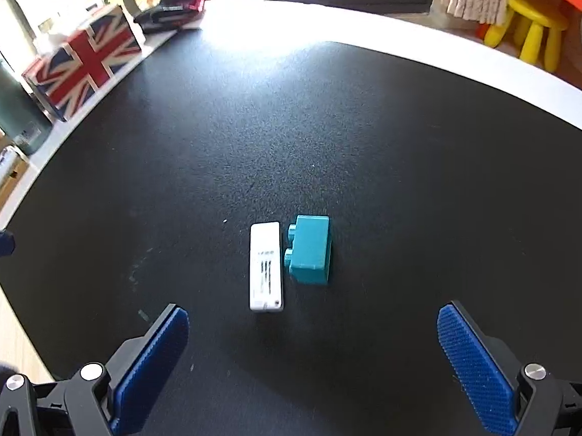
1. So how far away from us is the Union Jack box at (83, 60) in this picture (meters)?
approximately 0.30 m
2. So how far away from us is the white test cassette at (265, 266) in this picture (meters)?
approximately 0.19 m
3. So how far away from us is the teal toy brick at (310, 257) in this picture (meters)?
approximately 0.17 m
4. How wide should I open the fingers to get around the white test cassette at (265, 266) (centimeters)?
approximately 2 cm
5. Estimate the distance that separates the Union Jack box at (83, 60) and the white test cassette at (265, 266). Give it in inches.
approximately 16 in
